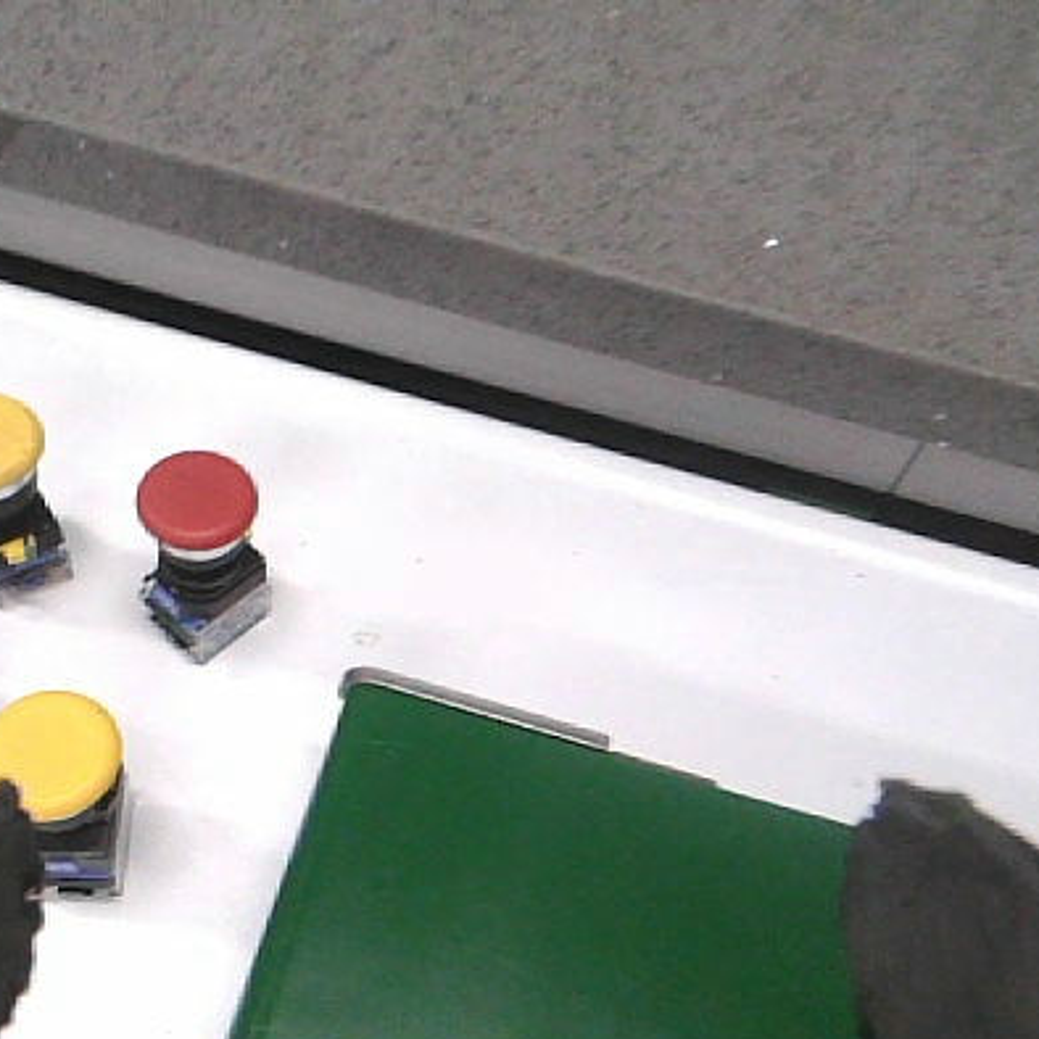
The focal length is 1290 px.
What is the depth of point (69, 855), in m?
0.376
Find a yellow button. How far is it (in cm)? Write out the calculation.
Location: (51, 744)
Edges: (2, 713), (107, 793)
Apparent span = √((107 − 2)² + (793 − 713)²) = 132 px
True span ≈ 3.7 cm
Distance = focal length × true span / apparent span = 1290 × 3.7 / 132 = 36.2 cm
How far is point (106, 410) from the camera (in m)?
0.513
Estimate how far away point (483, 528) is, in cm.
50.0
